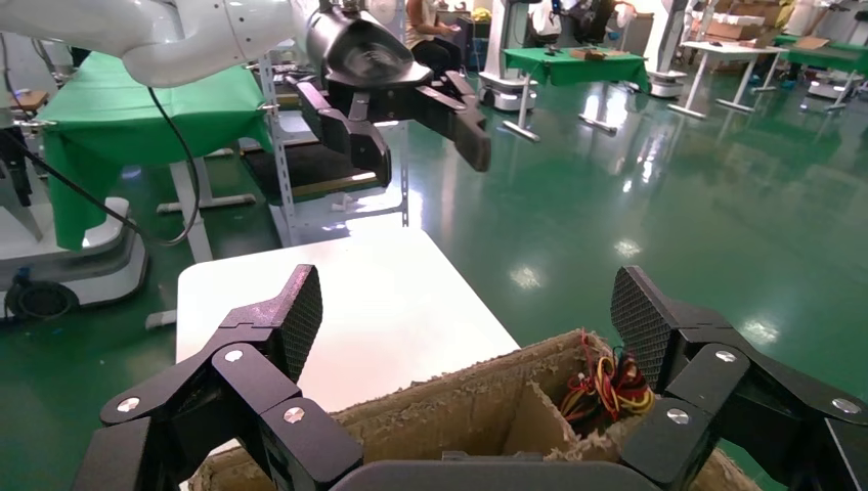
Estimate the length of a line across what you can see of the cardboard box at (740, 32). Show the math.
True size ≈ 59.7 cm
Edge pixels: (709, 29), (760, 34)
Size in the image = √((760 - 709)² + (34 - 29)²) = 51 px
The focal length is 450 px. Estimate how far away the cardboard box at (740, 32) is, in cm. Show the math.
Depth = focal length · true size / size in the image = 450 · 59.7 / 51 = 526.8 cm
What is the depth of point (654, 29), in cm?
550.5
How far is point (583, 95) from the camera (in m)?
5.060
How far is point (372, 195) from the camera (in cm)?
191.3
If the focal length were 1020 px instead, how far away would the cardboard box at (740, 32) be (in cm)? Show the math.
Depth = focal length · true size / size in the image = 1020 · 59.7 / 51 = 1194.0 cm
